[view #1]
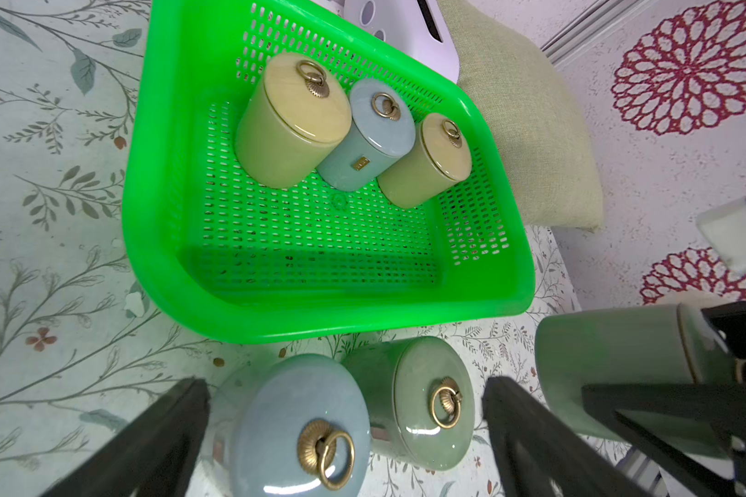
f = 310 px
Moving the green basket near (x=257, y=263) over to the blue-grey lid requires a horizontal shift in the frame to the right.
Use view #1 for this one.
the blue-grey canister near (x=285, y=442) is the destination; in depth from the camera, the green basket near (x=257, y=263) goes closer
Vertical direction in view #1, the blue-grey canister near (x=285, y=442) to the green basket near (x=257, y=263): up.
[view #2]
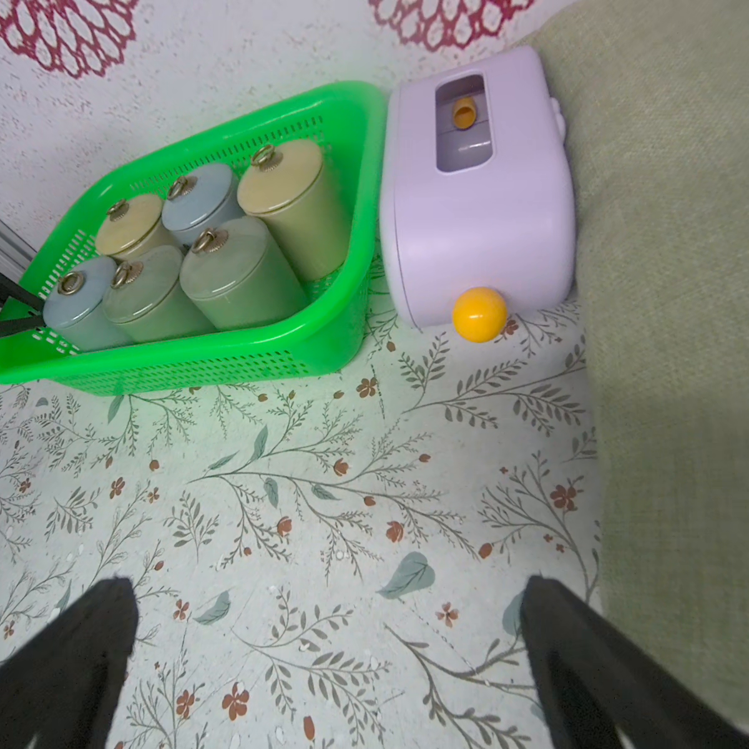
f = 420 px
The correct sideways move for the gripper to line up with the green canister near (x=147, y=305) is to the left.
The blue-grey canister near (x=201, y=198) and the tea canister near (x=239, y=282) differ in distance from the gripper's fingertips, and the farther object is the blue-grey canister.
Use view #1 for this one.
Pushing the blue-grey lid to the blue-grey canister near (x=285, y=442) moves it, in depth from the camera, closer
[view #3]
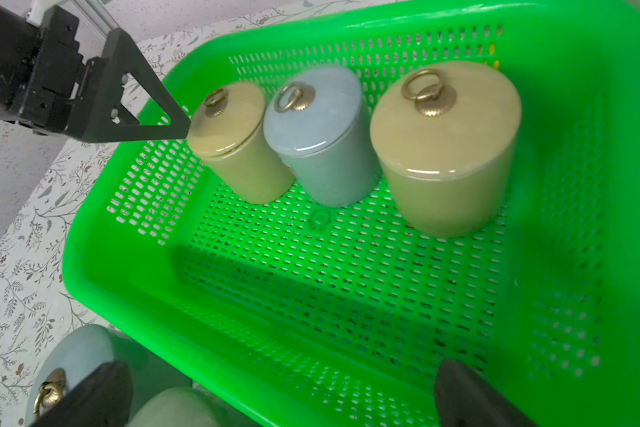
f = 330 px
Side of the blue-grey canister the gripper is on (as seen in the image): left
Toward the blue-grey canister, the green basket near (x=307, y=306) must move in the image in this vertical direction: up.
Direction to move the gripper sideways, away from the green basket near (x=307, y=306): left.
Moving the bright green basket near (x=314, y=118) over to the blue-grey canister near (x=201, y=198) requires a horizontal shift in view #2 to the left.
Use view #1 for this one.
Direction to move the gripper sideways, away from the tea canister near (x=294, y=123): right.
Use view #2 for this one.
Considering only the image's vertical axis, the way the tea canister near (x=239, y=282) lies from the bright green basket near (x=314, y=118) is down.
